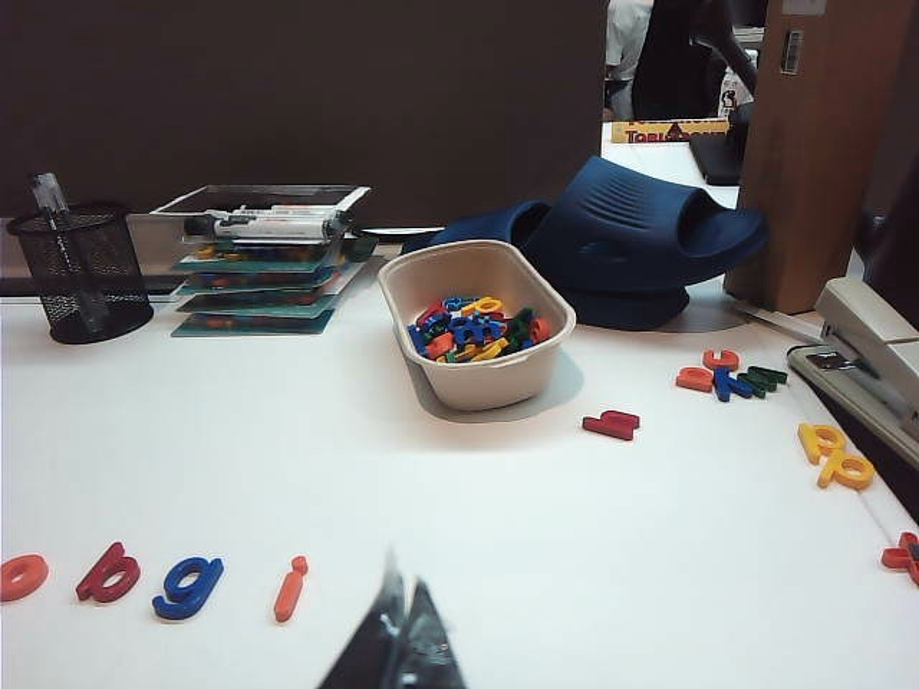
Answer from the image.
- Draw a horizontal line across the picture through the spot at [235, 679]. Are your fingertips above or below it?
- above
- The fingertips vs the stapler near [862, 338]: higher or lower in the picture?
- lower
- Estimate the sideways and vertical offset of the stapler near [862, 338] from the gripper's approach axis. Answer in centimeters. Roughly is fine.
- right by 24 centimeters and down by 12 centimeters
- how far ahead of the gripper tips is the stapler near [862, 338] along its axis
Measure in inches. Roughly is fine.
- ~11 inches
